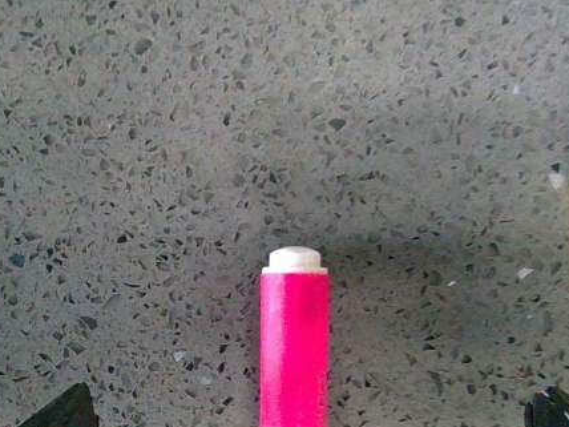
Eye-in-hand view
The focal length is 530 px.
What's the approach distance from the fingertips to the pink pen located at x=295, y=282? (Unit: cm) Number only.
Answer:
2.4
